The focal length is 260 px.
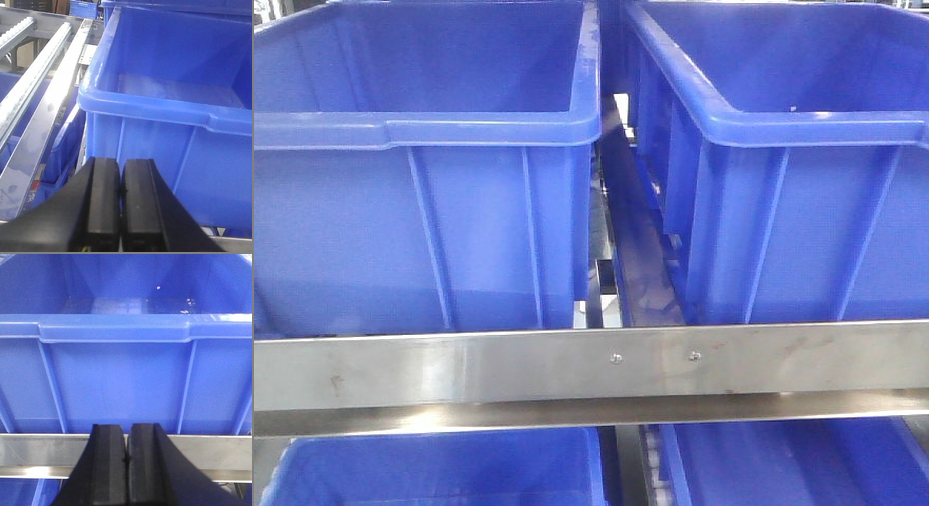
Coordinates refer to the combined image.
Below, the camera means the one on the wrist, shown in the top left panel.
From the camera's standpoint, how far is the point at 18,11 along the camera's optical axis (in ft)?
3.585

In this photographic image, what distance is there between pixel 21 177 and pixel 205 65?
1.763 ft

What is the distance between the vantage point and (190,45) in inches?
25.59

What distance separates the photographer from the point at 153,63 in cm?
68.1

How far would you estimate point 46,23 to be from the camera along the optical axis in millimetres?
1123

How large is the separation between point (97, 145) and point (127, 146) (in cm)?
3.2

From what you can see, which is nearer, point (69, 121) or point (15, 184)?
point (15, 184)

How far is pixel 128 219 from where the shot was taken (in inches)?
3.10

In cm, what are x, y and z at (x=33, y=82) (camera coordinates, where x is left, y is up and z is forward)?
(23.0, 10.9, 63.1)

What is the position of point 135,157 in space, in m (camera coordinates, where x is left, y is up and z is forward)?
(-0.010, -0.034, 0.284)

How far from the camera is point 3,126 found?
46.9 centimetres

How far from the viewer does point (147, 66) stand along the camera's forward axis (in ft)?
2.253

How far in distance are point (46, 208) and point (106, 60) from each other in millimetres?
246

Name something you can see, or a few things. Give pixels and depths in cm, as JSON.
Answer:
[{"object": "blue bin", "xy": [184, 105], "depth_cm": 23.6}]

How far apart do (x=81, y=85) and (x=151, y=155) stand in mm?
104

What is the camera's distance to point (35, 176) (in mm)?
340

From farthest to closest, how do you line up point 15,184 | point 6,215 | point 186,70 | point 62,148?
point 62,148 → point 186,70 → point 15,184 → point 6,215

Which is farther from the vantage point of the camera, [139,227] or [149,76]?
[149,76]
